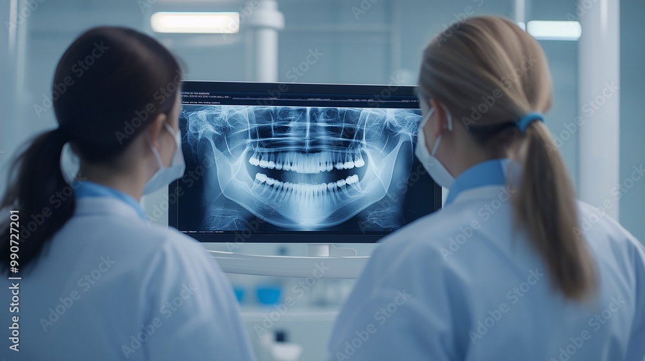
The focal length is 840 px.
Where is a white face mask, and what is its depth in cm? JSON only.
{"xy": [430, 156], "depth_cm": 127.2}
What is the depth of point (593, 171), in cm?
193.4
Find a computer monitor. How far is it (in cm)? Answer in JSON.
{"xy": [298, 162], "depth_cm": 170.9}
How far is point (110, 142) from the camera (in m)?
1.200
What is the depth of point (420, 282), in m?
1.085
